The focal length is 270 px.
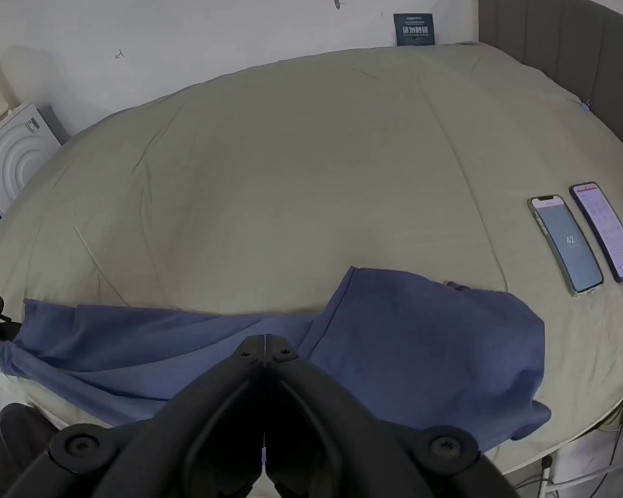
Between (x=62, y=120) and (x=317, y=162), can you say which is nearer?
(x=317, y=162)

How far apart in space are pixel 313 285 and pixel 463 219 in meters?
0.20

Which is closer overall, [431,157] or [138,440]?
[138,440]

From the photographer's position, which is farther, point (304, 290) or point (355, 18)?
point (355, 18)

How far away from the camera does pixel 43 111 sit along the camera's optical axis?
0.85 m

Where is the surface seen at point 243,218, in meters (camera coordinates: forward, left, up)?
(0.342, 0.089, 0.040)

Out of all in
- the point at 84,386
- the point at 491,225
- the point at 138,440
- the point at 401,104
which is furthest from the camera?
the point at 401,104

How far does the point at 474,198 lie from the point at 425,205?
0.07m

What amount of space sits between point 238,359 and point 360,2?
1.20m

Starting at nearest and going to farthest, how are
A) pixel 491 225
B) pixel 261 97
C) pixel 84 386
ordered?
pixel 84 386
pixel 491 225
pixel 261 97

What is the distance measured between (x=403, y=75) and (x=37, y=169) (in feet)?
5.43

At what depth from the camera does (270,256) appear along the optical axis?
0.30 metres

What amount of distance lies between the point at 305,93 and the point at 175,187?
0.38 metres

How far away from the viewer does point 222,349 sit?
0.735 ft

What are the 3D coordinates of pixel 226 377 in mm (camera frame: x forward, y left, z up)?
(76, 26, -42)

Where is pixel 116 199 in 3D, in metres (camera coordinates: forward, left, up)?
(0.422, 0.383, 0.093)

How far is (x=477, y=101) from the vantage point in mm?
433

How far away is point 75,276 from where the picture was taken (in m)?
0.32

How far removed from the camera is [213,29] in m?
0.77

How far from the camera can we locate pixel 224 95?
66.2 centimetres

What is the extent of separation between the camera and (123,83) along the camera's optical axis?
2.885ft

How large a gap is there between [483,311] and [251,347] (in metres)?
0.22

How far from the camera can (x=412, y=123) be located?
41.7cm
